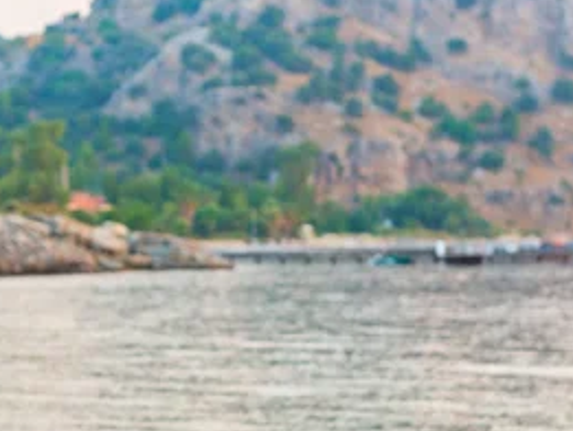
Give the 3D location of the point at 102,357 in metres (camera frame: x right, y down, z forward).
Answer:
(-3.83, 2.95, 31.65)

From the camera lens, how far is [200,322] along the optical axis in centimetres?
4642

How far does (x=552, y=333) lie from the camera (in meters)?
43.3

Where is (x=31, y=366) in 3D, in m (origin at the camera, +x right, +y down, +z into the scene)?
(-4.96, 2.94, 29.55)

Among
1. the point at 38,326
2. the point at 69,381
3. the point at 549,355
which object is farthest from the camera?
the point at 38,326

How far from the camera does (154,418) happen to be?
20.9m

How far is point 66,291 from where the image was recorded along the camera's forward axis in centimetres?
6800

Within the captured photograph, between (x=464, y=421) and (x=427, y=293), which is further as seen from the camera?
(x=427, y=293)

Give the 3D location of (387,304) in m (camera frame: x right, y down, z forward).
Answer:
(3.91, 3.47, 60.31)

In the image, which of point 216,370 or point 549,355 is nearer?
point 216,370

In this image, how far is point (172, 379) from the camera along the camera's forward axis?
27389 millimetres

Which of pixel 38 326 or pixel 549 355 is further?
pixel 38 326

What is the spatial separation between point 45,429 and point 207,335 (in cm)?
2098

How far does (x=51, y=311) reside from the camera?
51.5 metres

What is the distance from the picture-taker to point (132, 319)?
47.0 m

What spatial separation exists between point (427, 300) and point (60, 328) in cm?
2588

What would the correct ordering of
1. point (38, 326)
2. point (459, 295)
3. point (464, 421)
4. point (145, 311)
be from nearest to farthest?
point (464, 421) < point (38, 326) < point (145, 311) < point (459, 295)

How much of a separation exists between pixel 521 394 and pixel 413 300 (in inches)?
1504

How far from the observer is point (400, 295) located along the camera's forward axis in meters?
68.6

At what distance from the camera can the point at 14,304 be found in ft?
187

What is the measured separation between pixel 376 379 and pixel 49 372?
6.03m

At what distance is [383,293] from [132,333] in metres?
31.5

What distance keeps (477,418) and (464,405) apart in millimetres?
1855
